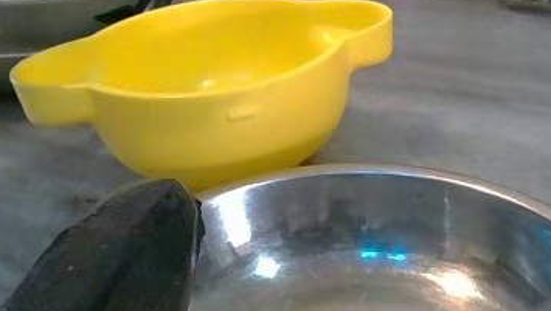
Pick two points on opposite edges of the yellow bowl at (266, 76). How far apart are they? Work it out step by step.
True size ≈ 11.6 cm
Edge pixels: (90, 124), (392, 43)
Size in pixels = sqrt((392 - 90)^2 + (124 - 43)^2) = 313 px
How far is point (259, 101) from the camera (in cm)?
21.1
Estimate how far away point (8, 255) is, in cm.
23.8
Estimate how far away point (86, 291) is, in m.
0.064
